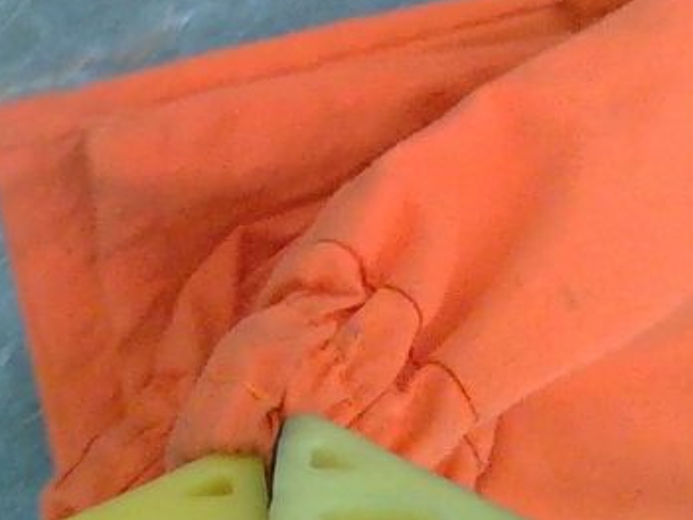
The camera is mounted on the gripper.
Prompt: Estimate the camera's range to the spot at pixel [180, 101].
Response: About 228 millimeters.

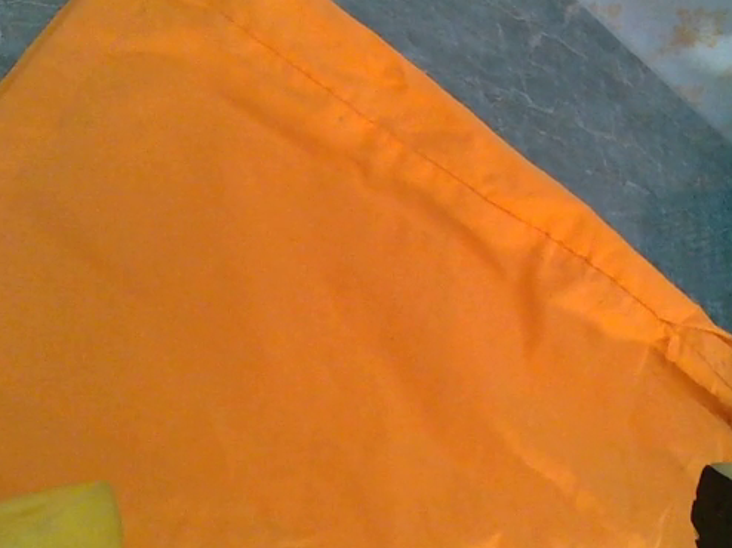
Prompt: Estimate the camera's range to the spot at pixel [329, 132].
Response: About 292 millimeters.

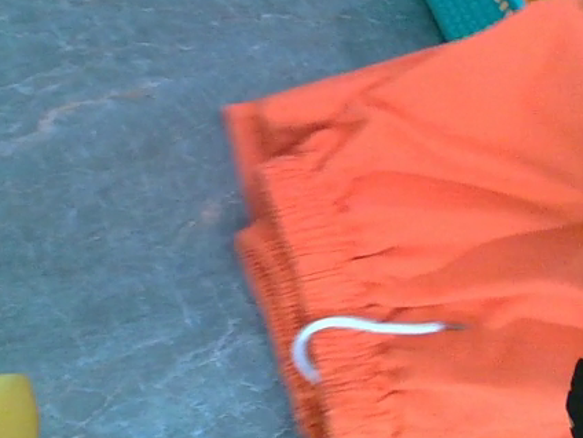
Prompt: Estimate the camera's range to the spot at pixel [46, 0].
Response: About 370 millimeters.

